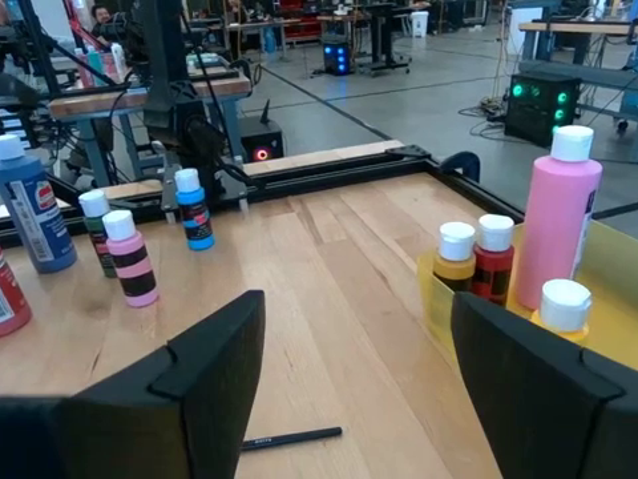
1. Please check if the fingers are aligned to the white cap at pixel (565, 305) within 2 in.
No
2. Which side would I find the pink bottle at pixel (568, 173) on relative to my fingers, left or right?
Right
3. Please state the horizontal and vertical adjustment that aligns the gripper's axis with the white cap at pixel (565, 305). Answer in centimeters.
Right 13.4 cm; down 7.3 cm
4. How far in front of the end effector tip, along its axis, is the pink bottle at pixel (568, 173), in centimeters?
23.1 cm
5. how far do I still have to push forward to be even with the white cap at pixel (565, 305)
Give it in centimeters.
13.0 cm
